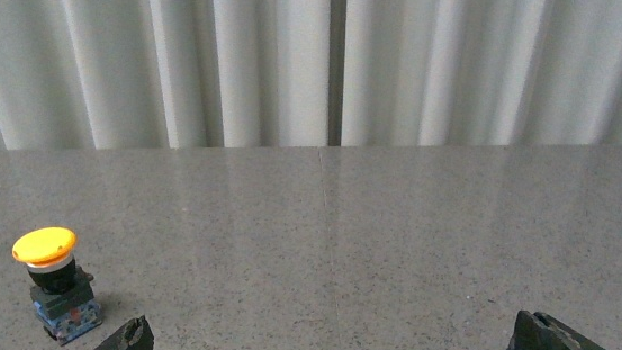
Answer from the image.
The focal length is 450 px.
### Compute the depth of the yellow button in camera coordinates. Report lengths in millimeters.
288 millimetres

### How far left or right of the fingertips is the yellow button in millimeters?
Left by 163 millimetres

